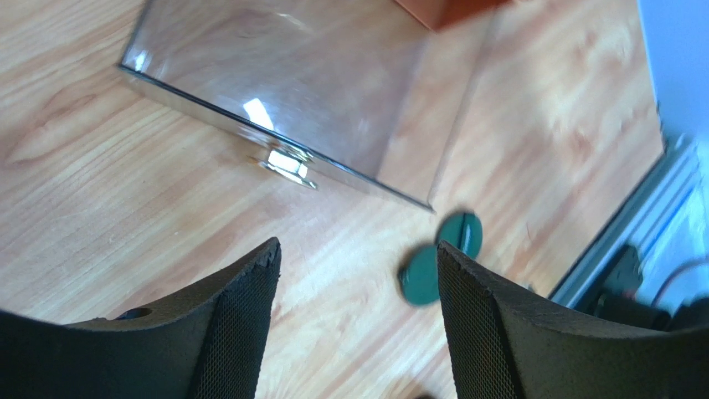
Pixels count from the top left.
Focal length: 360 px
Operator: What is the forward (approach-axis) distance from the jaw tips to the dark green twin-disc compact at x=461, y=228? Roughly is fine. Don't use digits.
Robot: Ten centimetres.
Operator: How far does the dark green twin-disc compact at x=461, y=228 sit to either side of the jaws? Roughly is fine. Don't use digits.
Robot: Right by nine centimetres.
